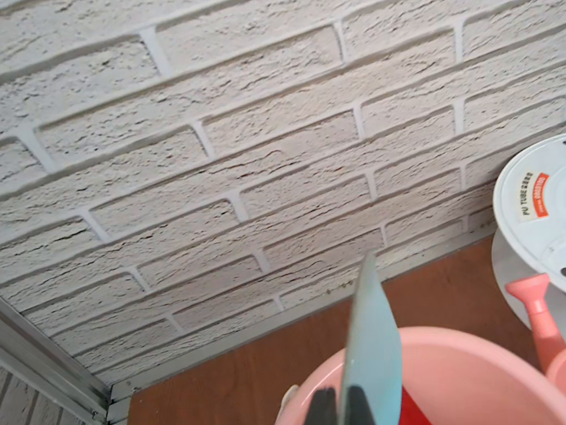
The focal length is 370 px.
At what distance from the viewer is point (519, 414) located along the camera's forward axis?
0.783ft

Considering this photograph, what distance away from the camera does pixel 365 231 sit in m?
0.528

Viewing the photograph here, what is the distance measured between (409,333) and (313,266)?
0.266 meters

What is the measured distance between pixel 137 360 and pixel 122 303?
11.0 centimetres

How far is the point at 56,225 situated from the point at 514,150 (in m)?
0.583

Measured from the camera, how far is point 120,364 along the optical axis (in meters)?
0.590

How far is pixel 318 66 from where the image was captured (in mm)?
388

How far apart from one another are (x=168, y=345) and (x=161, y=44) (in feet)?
1.309

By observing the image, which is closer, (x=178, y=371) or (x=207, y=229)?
(x=207, y=229)

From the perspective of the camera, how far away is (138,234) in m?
0.473

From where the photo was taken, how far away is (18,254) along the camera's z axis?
46.3 centimetres

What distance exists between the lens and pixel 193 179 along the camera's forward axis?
44.2cm

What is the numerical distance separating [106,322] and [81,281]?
0.234 feet

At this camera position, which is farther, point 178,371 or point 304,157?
point 178,371

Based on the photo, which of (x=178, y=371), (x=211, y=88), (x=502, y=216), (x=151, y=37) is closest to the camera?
(x=151, y=37)

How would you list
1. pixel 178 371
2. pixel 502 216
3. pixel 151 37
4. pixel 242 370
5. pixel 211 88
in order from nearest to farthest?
pixel 151 37 < pixel 211 88 < pixel 502 216 < pixel 242 370 < pixel 178 371

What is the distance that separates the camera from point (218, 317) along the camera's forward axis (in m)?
0.572

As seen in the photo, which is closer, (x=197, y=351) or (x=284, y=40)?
(x=284, y=40)

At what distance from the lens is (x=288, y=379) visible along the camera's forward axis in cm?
49.4

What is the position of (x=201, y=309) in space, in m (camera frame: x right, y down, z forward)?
(-0.108, 0.125, 0.558)

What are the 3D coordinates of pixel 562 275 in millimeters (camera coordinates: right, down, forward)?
(286, 61, 347)

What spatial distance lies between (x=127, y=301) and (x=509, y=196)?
0.507 metres

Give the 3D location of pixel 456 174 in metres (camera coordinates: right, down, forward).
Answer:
(0.249, -0.051, 0.500)
